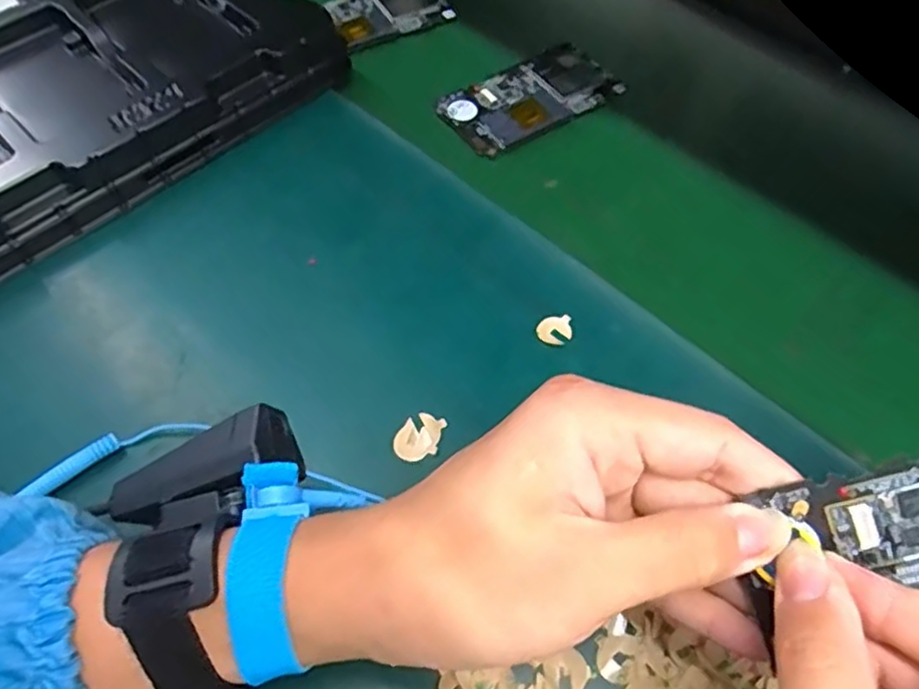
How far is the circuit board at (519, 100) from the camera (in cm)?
46.2
